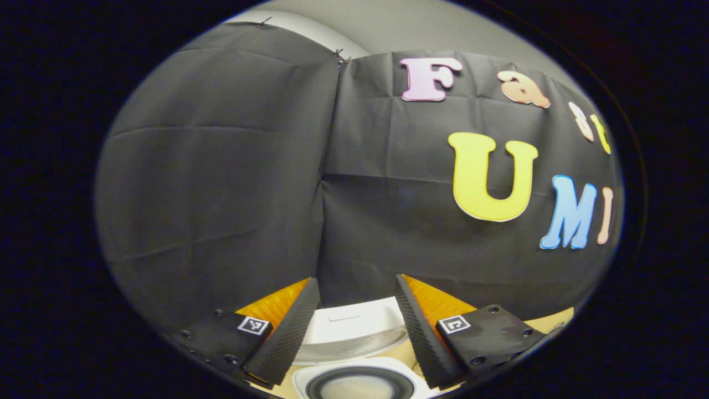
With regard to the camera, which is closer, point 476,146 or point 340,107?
point 476,146

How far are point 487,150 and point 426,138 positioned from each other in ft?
0.787

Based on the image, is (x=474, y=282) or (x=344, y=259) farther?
(x=344, y=259)

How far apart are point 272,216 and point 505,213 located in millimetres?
844

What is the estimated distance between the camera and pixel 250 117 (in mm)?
474

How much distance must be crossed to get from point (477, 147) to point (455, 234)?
36.6cm

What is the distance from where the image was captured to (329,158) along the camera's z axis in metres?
0.756

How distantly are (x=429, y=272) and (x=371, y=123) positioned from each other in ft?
2.369

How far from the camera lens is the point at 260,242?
568mm

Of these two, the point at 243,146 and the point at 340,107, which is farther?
the point at 340,107

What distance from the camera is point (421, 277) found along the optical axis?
0.599 meters

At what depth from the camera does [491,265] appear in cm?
47.5

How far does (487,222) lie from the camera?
48.9 centimetres

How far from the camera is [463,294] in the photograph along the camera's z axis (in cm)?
52.0

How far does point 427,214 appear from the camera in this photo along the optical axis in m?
0.589

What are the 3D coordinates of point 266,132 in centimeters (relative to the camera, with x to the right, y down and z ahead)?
(-32.6, -29.3, 53.6)

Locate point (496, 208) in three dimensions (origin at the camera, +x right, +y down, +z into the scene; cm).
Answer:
(48.4, 1.9, 46.8)
